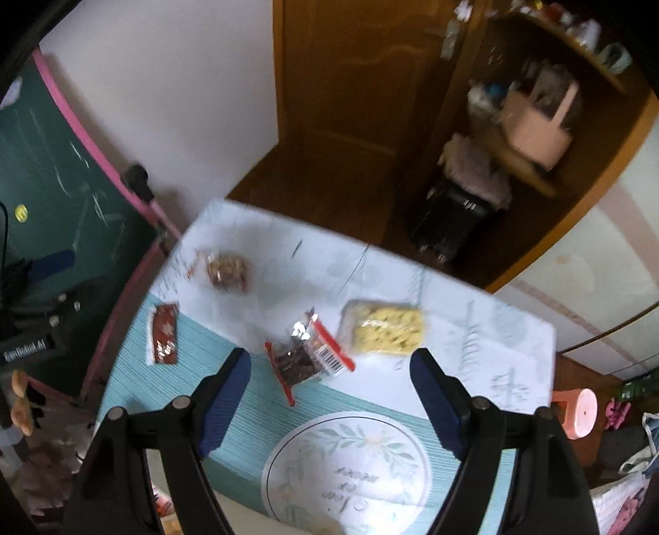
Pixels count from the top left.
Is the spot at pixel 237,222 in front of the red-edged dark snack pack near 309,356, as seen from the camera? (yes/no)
no

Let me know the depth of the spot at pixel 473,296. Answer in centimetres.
approximately 34.0 centimetres

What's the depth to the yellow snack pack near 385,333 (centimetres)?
approximately 27.6 centimetres

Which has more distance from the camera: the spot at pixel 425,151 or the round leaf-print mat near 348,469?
the spot at pixel 425,151

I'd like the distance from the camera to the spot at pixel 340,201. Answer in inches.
approximately 50.8 inches

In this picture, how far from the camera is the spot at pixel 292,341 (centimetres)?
approximately 29.7 centimetres

